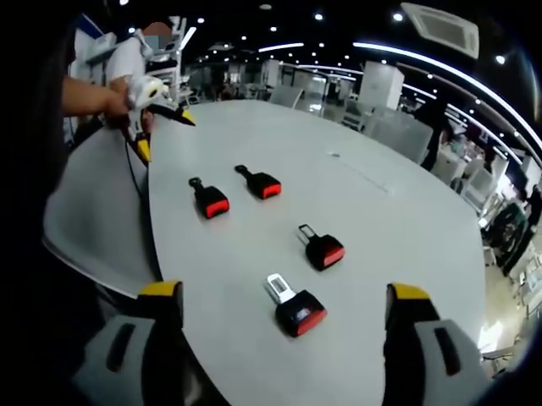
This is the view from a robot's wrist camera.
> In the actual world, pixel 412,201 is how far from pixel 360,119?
Straight line: 2722 millimeters.
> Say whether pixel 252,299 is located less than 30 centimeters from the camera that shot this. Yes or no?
Yes
